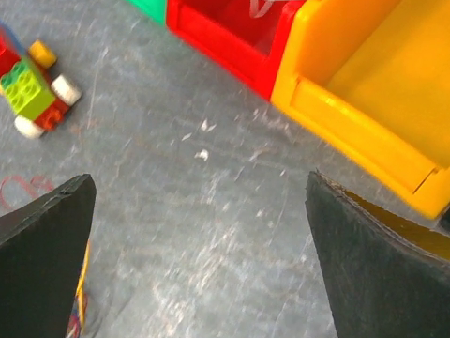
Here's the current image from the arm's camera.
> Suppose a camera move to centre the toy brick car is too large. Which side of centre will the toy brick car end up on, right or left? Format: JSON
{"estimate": "right"}
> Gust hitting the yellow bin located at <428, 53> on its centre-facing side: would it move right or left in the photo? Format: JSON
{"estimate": "right"}
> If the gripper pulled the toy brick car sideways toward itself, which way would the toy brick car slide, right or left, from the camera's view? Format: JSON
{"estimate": "right"}
